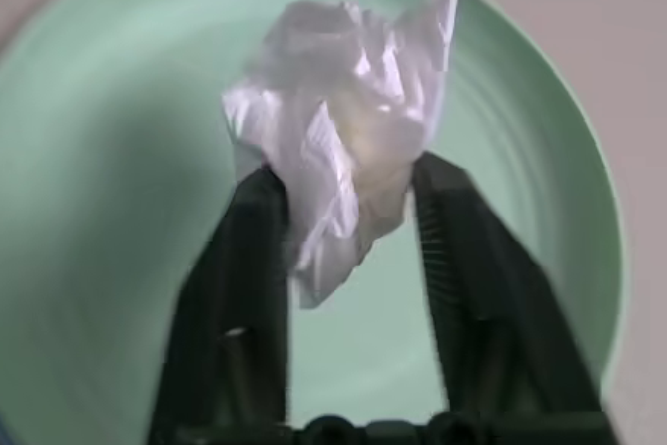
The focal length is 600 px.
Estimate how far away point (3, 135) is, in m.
0.16
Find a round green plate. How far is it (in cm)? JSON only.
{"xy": [84, 237], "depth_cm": 17.5}
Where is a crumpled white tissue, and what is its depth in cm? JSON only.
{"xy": [341, 122], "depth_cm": 11.5}
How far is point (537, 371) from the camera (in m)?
0.07
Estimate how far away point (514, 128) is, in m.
0.23
